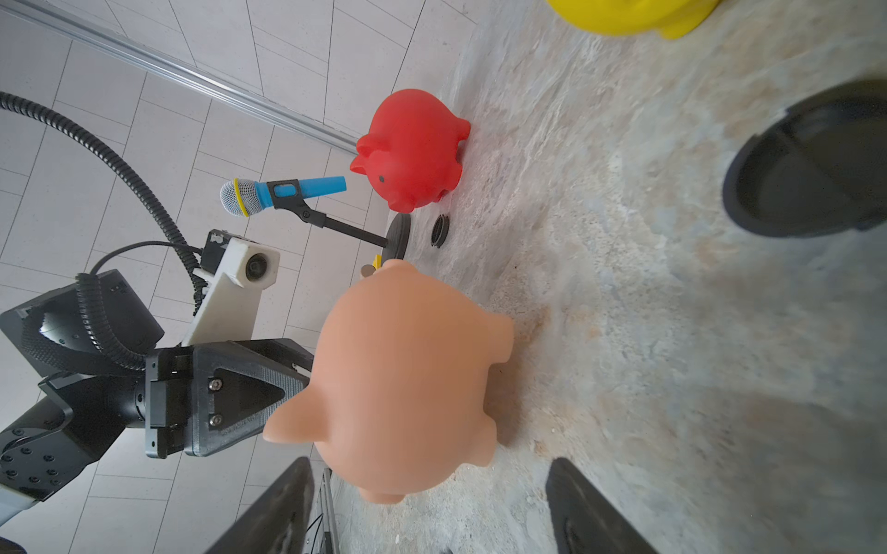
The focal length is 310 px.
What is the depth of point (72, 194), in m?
0.636
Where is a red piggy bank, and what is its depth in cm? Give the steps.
Pixel: (408, 162)
Edge pixels: (371, 122), (456, 185)
Size in pixels = sqrt((456 - 371)**2 + (185 - 122)**2) = 106 px
Actual size ~ 11.0 cm
Distance = focal length * actual size / size in pixels = 310 * 11.0 / 106 = 32.2 cm
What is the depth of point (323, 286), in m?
0.786
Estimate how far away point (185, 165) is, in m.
0.704
